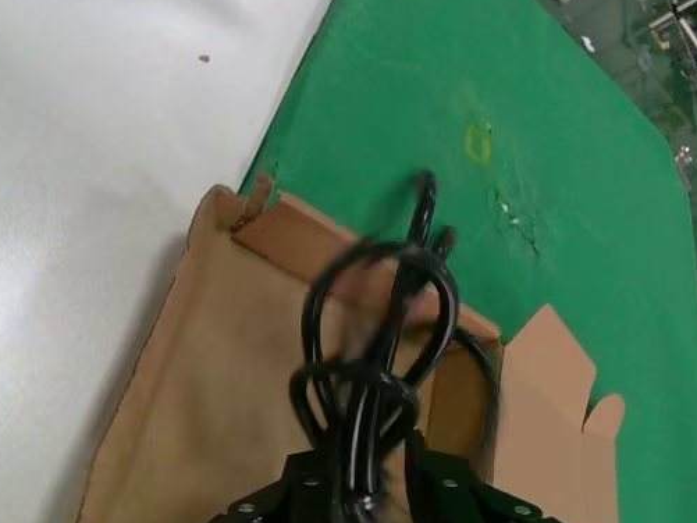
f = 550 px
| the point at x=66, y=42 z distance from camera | 0.286 metres |
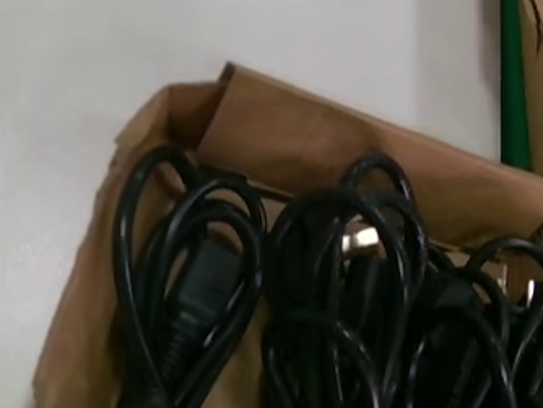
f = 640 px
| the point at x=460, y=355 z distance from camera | 0.259 metres |
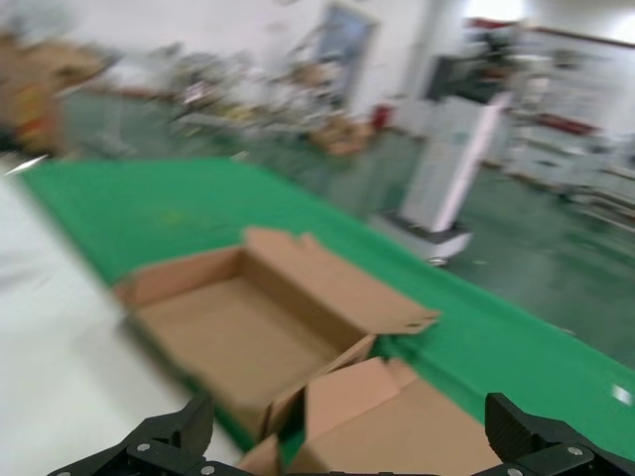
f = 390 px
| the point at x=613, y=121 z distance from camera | 4.994 metres |
